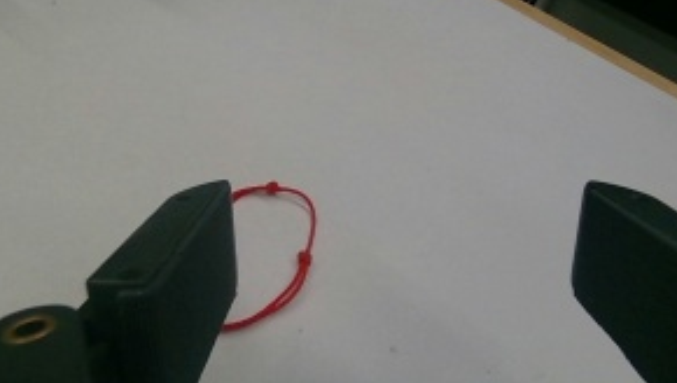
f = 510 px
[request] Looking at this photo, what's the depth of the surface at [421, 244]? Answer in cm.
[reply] 19.6 centimetres
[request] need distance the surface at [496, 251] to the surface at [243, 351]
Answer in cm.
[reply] 11.0 centimetres
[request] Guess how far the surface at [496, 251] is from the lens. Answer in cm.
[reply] 20.5 centimetres
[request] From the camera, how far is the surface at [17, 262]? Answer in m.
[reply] 0.147 metres
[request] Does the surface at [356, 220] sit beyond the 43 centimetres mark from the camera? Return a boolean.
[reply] false
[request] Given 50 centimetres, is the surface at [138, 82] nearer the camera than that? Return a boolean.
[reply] true
